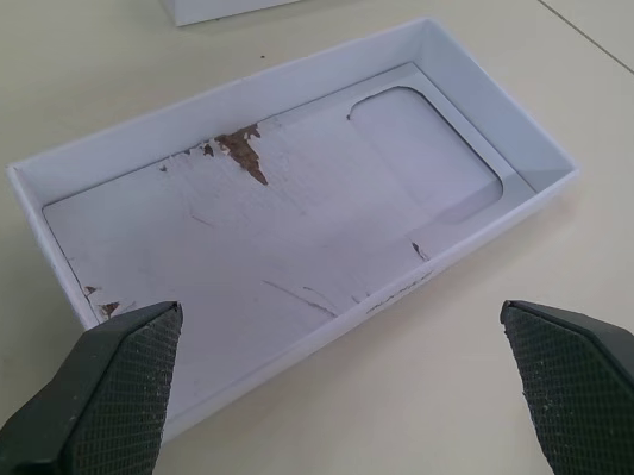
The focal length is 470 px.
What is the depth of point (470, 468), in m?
0.17
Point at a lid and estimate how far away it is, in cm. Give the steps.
Pixel: (283, 226)
Edges: (229, 83), (371, 316)
Apparent size = √((371 − 229)² + (316 − 83)²) = 273 px
Actual size ≈ 12.1 cm
Depth = focal length × actual size / apparent size = 470 × 12.1 / 273 = 20.8 cm
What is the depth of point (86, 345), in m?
0.07
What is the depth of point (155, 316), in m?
0.09
